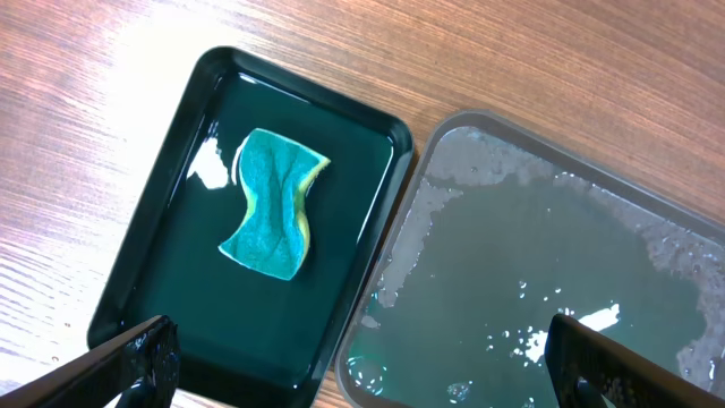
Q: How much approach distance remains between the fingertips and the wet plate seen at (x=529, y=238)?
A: 239 millimetres.
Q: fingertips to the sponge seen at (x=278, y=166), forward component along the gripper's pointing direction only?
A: 215 millimetres.
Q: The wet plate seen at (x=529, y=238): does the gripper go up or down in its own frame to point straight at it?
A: Down.
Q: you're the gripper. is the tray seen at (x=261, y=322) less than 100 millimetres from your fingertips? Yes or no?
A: No.
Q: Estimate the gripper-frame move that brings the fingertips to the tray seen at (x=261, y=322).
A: Left: 92 millimetres; down: 170 millimetres; forward: 181 millimetres.
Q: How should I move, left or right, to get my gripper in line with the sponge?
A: Left.
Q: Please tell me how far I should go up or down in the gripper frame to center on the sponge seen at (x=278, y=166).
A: Down: 33 millimetres.
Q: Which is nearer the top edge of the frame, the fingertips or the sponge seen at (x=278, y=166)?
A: The sponge seen at (x=278, y=166).
